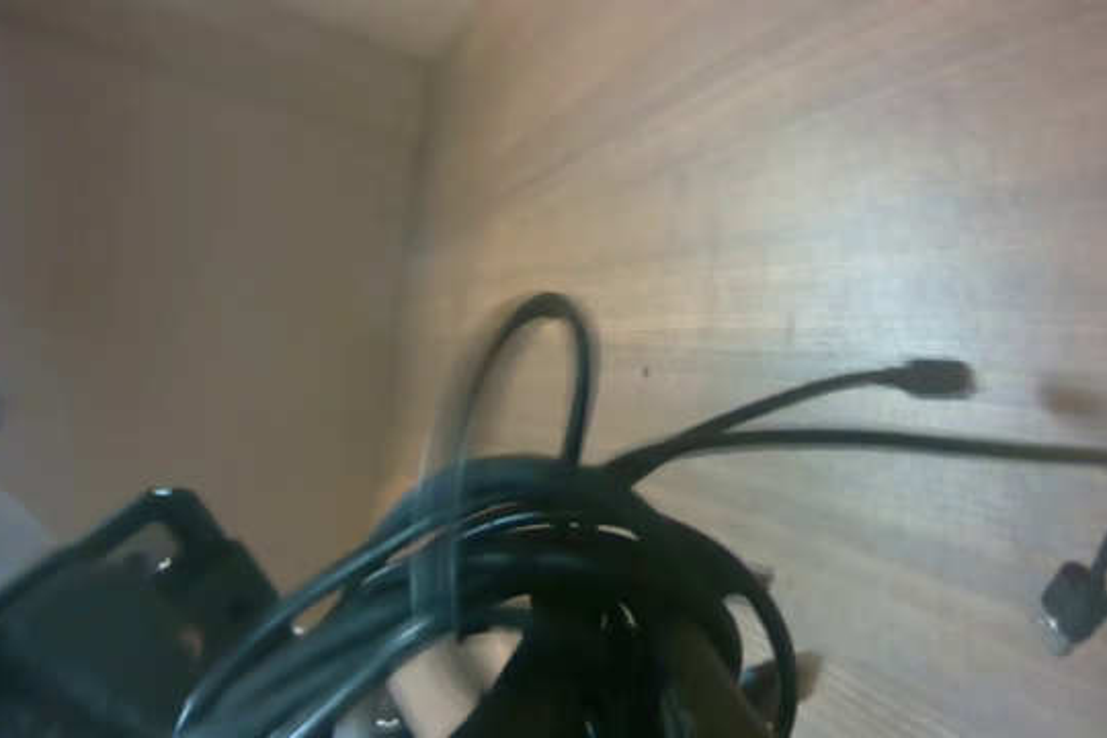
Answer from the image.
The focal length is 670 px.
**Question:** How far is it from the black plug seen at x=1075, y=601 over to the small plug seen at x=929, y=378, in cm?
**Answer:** 8.4

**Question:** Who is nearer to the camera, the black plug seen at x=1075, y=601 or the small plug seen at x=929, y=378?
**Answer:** black plug

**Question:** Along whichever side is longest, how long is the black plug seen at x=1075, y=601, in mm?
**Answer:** 23

